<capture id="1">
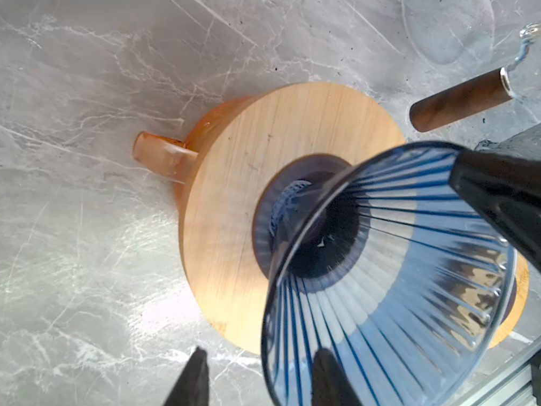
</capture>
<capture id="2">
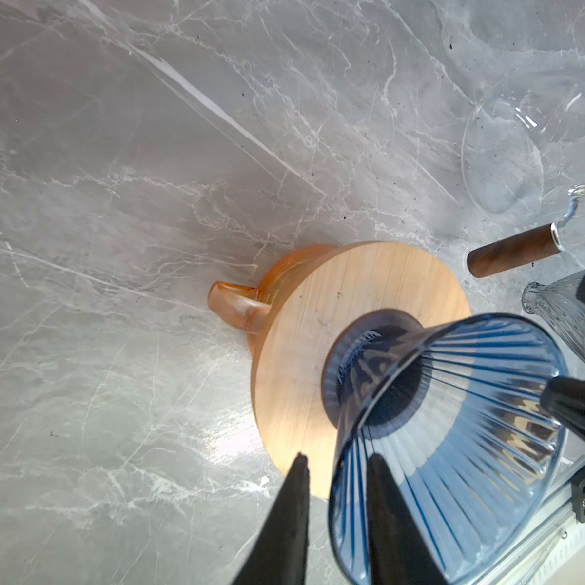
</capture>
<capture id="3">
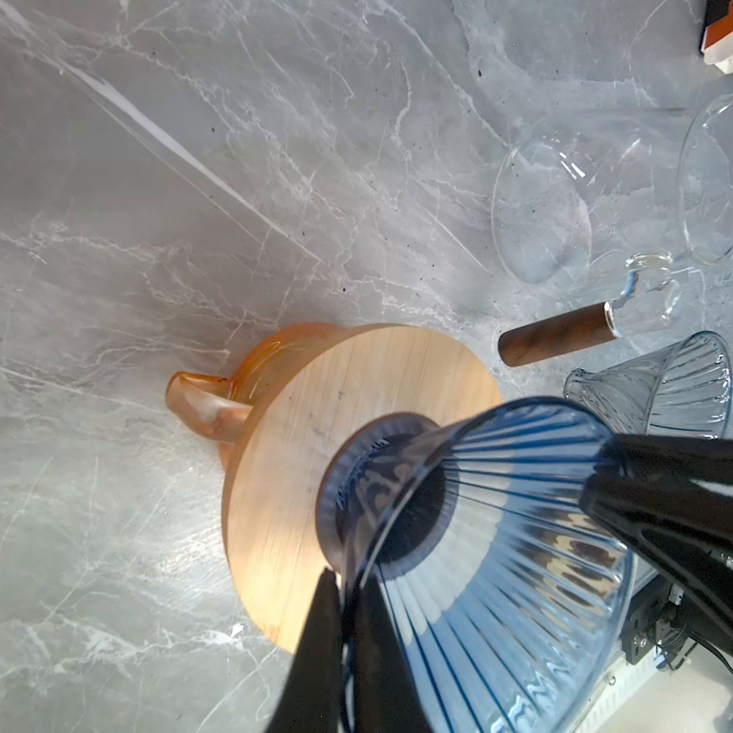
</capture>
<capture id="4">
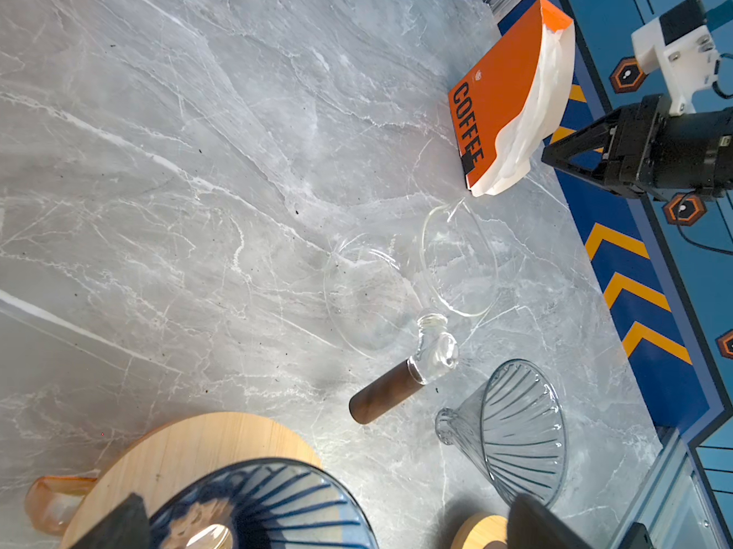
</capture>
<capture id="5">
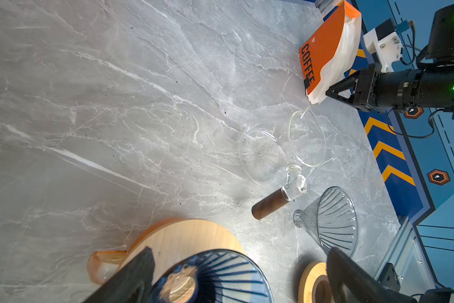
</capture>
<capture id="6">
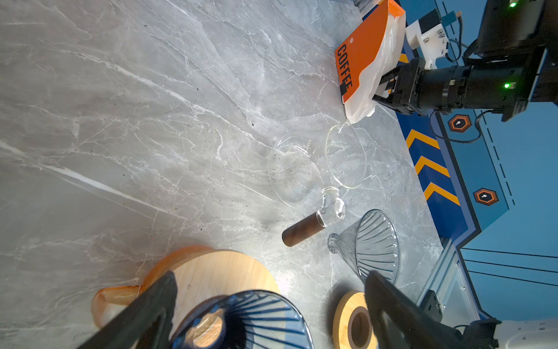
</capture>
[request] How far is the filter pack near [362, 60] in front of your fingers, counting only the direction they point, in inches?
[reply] 14.9 inches
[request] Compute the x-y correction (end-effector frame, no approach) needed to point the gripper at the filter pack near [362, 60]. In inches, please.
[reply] Right: 7.4 inches / up: 3.8 inches
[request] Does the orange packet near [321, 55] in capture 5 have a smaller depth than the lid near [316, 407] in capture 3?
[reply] No
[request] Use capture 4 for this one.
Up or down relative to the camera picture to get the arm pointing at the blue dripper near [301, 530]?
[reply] Down
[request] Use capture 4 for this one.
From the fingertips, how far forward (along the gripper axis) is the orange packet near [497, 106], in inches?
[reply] 15.6 inches
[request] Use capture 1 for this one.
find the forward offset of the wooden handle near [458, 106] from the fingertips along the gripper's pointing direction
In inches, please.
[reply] 6.6 inches
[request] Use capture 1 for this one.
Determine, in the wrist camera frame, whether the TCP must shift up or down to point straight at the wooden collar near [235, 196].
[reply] Up
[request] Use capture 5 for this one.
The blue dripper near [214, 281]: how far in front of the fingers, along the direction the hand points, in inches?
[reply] 1.2 inches
